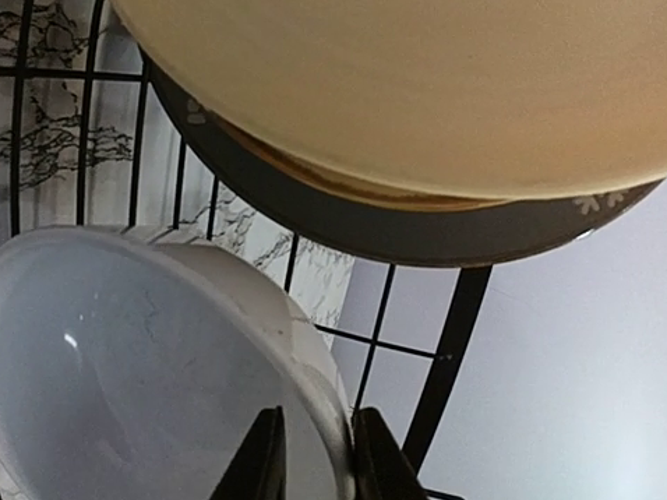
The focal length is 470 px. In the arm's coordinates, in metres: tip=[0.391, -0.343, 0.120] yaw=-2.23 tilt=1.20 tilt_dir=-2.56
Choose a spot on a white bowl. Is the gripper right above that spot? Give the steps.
White bowl: at (124, 361)
Spot straight below the gripper: (40, 296)
Gap right in the picture ≈ 0.004 m
Gap up in the picture ≈ -0.028 m
Picture right, in the arm's axes = (cos(yaw), sin(yaw)) = (cos(-2.23), sin(-2.23)) = (-0.612, -0.790)
Picture up, in the arm's axes = (-sin(yaw), cos(yaw)) = (0.790, -0.612)
Move = gap right · picture right + gap up · picture up = 0.004 · (-0.612, -0.790) + (-0.028) · (0.790, -0.612) = (-0.025, 0.014) m
Goal = tip + move = (0.391, -0.343) + (-0.025, 0.014) = (0.366, -0.329) m
Distance to move = √((-0.025)² + 0.014²) = 0.029 m
Lined up (within 0.02 m)? 0.029 ≥ 0.02, so no
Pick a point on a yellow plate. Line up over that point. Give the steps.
Yellow plate: at (505, 18)
Spot straight below the gripper: (40, 296)
Gap right in the picture ≈ 0.056 m
Gap up in the picture ≈ 0.070 m
Picture right, in the arm's axes = (cos(yaw), sin(yaw)) = (cos(-2.23), sin(-2.23)) = (-0.612, -0.790)
Picture up, in the arm's axes = (-sin(yaw), cos(yaw)) = (0.790, -0.612)
Move = gap right · picture right + gap up · picture up = 0.056 · (-0.612, -0.790) + 0.070 · (0.790, -0.612) = (0.021, -0.087) m
Goal = tip + move = (0.391, -0.343) + (0.021, -0.087) = (0.412, -0.430) m
Distance to move = √(0.021² + (-0.087)²) = 0.089 m
Lined up before the move (within 0.02 m)? 0.089 ≥ 0.02, so no
